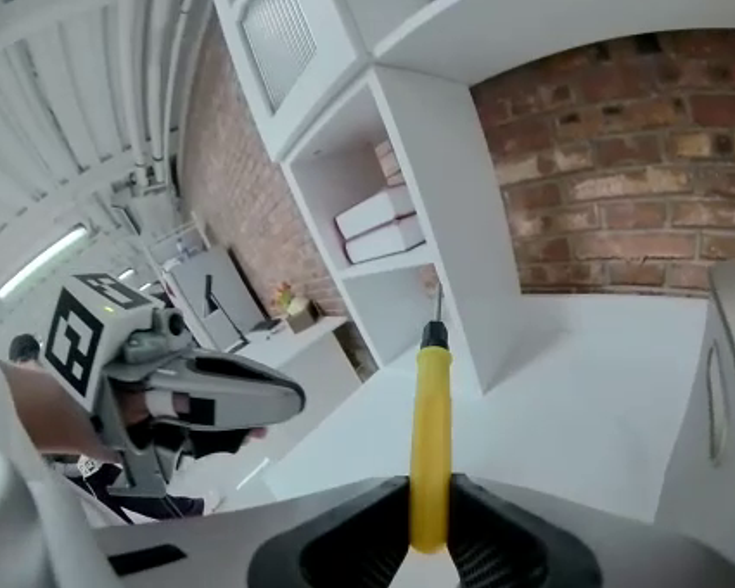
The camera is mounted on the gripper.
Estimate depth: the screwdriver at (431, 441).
0.100 metres.
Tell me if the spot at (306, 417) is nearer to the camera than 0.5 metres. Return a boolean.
False
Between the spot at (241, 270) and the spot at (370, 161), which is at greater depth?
The spot at (241, 270).
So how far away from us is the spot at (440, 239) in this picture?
0.338 metres.
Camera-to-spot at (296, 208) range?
1.197 metres.
